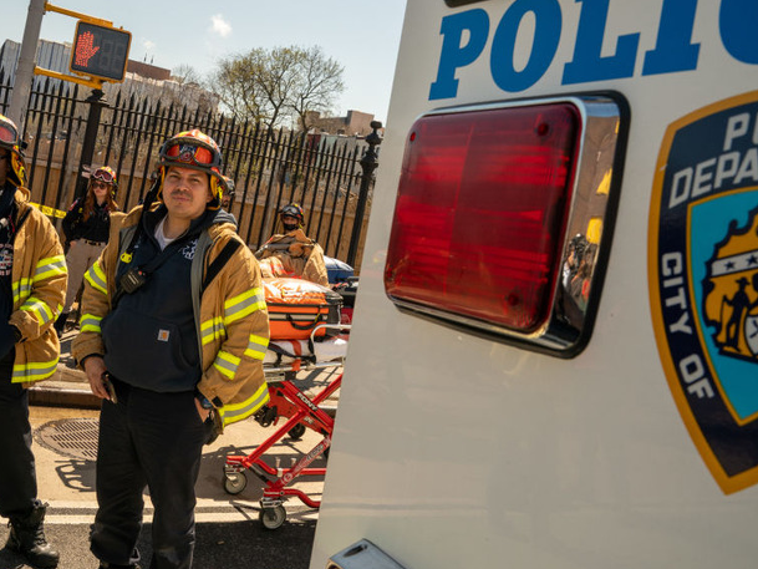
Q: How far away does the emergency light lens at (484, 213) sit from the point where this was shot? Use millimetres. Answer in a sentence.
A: The emergency light lens at (484, 213) sits 851 millimetres from the camera.
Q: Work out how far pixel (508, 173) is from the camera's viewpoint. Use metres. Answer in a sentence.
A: The camera is separated from pixel (508, 173) by 0.842 metres.
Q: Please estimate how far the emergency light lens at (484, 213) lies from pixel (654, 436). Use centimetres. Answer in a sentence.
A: Taking depth into account, the emergency light lens at (484, 213) and pixel (654, 436) are 22.2 centimetres apart.
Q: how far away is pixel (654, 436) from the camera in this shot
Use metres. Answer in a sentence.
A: The estimated depth of pixel (654, 436) from the camera is 0.770 metres.
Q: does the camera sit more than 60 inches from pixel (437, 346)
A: no
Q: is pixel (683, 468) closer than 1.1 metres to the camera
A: yes
